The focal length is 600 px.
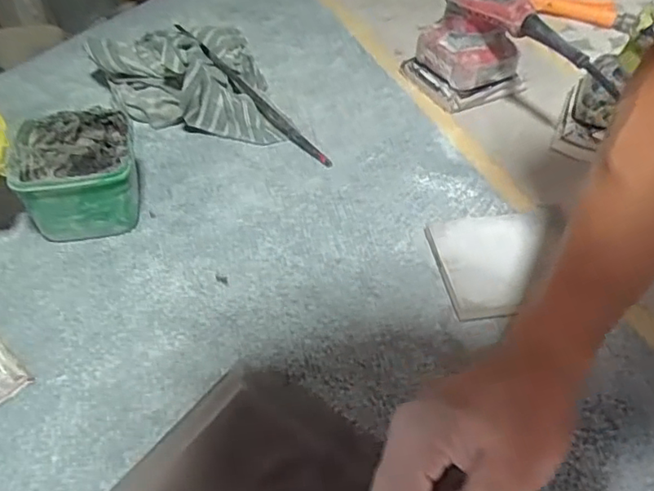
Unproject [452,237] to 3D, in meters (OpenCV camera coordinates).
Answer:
(0.108, -0.007, 0.518)

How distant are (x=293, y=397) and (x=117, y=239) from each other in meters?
0.22

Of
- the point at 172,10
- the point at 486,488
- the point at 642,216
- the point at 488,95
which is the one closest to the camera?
the point at 486,488

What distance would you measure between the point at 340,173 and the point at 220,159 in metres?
0.12

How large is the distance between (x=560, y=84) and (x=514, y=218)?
0.26 metres

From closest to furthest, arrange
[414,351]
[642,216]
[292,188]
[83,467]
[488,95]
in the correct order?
[642,216] < [83,467] < [414,351] < [292,188] < [488,95]

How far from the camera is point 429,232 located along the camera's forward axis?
52.7cm

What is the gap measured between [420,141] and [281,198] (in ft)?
0.55

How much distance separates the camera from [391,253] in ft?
1.71

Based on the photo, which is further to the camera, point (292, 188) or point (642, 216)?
point (292, 188)

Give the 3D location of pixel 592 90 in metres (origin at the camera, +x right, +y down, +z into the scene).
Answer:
(0.262, -0.153, 0.595)

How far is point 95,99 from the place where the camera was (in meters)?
0.70

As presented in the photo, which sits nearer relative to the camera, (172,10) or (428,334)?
(428,334)

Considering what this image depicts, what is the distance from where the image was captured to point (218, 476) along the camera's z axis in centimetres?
36.5

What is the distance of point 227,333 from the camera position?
454mm

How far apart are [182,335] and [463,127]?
381mm

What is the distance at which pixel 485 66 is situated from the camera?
2.138 feet

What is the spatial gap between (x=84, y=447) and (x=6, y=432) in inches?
2.18

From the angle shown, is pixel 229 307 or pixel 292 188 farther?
pixel 292 188

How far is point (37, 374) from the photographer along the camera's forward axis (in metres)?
0.43

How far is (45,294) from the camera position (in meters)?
0.48

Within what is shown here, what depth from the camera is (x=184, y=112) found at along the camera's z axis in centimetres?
62.9

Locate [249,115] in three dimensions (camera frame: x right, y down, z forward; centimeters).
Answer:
(-8.0, -13.5, 62.4)
